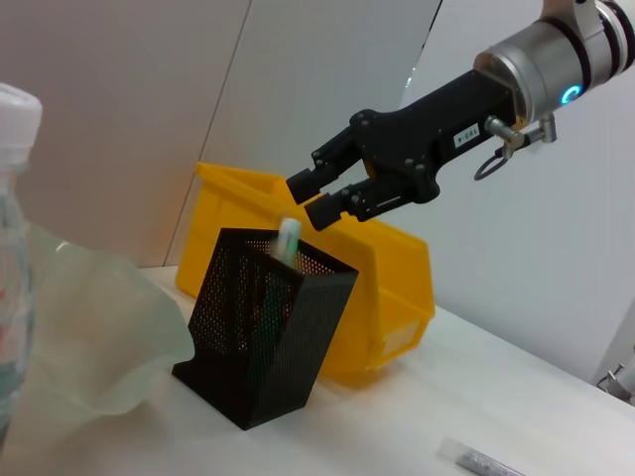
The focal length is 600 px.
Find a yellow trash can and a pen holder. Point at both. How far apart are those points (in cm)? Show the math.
Yellow trash can: at (389, 312), depth ≈ 58.3 cm
Pen holder: at (265, 317), depth ≈ 37.4 cm
Difference across the image ≈ 10.6 cm
Depth difference = 58.3 − 37.4 = 20.9 cm
Straight-line distance = √(difference across the image² + depth difference²) = √(10.6² + 20.9²) = 23.4 cm
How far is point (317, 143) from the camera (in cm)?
76.4
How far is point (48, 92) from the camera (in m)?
0.427
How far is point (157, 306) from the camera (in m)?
0.389
